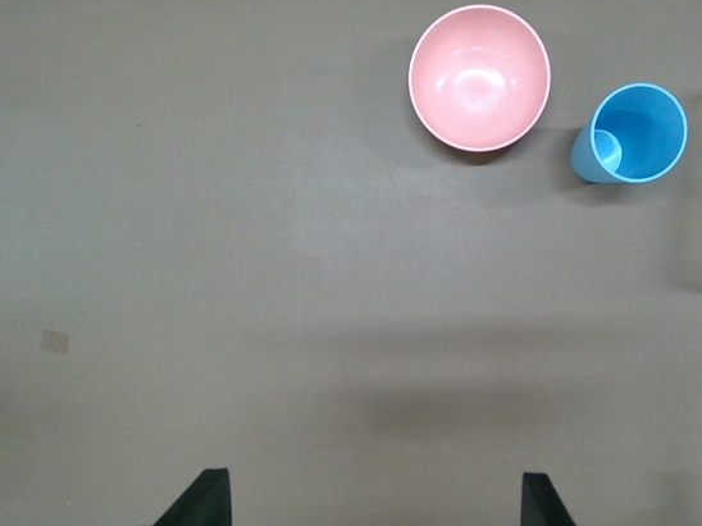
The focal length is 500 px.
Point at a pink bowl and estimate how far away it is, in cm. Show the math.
Pixel: (479, 64)
Endpoints: (428, 128), (530, 27)
Size in pixels = √((530 − 428)² + (128 − 27)²) = 144 px
Actual size ≈ 13.3 cm
Depth = focal length × actual size ÷ size in pixels = 500 × 13.3 ÷ 144 = 46.2 cm
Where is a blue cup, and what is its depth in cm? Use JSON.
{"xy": [633, 140], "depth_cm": 49.5}
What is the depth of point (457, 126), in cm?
50.9
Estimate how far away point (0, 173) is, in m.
0.537
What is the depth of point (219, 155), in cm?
53.1
